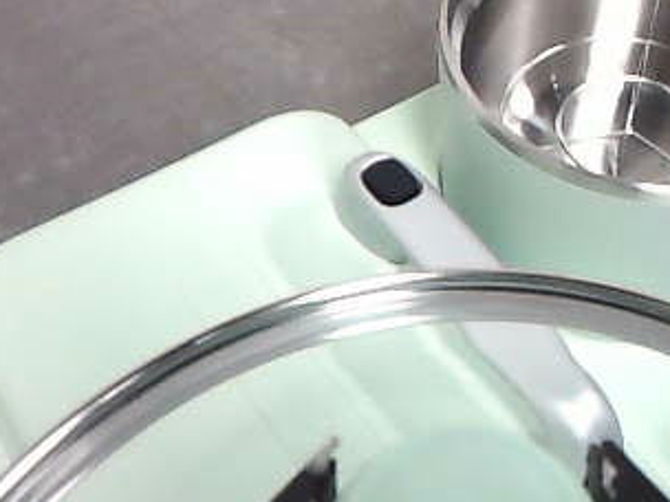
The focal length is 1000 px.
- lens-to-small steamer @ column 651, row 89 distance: 43 centimetres
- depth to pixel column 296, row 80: 55 centimetres
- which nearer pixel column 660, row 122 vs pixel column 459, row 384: Pixel column 459, row 384
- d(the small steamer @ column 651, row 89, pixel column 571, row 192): 13 centimetres
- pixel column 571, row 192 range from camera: 33 centimetres
